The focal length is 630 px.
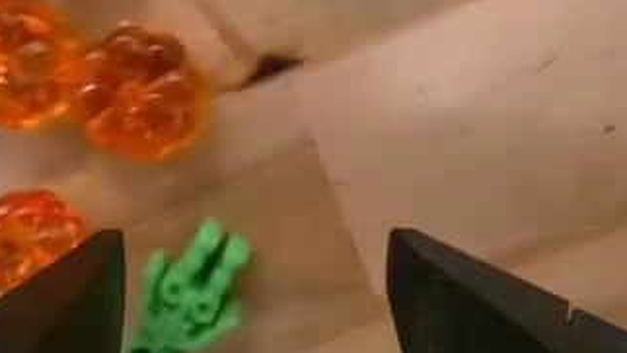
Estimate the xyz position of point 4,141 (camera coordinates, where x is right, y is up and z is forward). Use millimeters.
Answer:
(-57, 6, 109)

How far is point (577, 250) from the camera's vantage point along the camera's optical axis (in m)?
0.115

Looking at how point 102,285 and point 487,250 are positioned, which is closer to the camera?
point 102,285

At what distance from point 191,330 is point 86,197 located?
3.1 cm

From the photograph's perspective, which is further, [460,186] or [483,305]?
[460,186]

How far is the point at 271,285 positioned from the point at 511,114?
5.0cm

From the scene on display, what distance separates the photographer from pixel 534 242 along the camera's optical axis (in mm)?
115

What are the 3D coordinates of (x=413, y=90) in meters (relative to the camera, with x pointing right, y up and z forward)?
(0.016, 0.014, 0.109)

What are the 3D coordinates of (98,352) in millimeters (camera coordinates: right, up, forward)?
(-29, -24, 84)

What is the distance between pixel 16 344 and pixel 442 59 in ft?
0.256

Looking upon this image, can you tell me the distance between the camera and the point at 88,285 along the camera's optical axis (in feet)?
0.260

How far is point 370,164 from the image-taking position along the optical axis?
4.38 inches

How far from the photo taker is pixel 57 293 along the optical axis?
0.247 ft

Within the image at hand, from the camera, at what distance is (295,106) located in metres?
0.109

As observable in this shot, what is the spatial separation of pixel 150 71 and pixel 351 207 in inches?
1.65

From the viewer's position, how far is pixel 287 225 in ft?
0.373

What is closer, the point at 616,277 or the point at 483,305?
the point at 483,305

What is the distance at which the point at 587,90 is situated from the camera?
10.9 cm

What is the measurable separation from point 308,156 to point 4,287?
0.062 m

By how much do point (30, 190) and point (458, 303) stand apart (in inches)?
3.02

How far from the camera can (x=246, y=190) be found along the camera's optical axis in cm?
11.2
